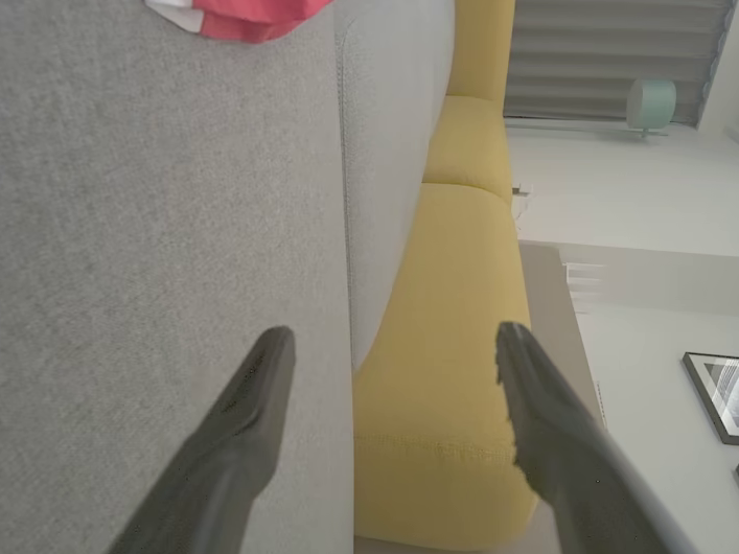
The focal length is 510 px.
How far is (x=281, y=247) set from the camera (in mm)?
280

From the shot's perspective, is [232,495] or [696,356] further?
[696,356]

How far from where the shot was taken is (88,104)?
0.141 metres

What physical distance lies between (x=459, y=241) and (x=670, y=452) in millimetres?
920

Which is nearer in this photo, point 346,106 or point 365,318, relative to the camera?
point 346,106

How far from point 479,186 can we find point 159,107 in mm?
1665

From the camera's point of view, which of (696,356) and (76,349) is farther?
(696,356)

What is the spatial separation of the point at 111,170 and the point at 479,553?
103.0 cm

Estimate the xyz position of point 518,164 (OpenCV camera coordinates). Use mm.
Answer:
(825, -619, 2802)

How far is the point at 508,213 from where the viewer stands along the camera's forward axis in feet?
5.430

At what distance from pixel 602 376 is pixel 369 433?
1237 millimetres

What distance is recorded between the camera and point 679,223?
2208mm

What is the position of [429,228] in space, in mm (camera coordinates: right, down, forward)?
(168, -135, 1430)

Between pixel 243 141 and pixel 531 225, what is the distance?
2091 millimetres

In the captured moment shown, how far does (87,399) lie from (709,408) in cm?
194.1

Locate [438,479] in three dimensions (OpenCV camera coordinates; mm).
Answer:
(115, 335, 828)

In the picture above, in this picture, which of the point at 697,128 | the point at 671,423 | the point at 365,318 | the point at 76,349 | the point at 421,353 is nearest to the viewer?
the point at 76,349

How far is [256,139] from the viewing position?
0.783 feet

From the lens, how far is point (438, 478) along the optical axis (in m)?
0.826

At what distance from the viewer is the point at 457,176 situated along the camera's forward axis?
1788mm

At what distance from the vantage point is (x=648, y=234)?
2101 mm

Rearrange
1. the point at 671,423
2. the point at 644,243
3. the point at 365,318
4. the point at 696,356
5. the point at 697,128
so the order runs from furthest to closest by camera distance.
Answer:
the point at 697,128, the point at 644,243, the point at 696,356, the point at 671,423, the point at 365,318

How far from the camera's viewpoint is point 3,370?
12.5 cm
